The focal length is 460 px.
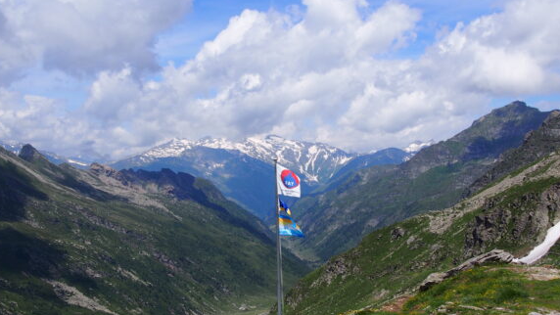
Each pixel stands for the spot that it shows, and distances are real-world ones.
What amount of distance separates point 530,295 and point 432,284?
15448 millimetres

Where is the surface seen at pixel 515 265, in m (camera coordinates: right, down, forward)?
(27.38, 12.59, 53.15)

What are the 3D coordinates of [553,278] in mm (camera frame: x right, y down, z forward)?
(26502, 11718, 44306)

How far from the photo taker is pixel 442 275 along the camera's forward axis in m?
55.6

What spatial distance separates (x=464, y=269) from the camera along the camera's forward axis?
2245 inches

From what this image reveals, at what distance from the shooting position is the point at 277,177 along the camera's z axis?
37.3 metres

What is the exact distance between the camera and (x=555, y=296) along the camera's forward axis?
36.9m

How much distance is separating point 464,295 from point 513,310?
8.25 metres

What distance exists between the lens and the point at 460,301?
39338 millimetres

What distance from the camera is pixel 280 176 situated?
39.1 meters

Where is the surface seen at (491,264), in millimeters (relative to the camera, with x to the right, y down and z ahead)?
(26023, 13166, 56027)

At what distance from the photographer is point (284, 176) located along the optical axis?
3877cm

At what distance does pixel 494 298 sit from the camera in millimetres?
38704

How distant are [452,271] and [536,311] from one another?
24228mm

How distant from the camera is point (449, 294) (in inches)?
1766

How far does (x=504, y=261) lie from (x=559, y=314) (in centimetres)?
2683
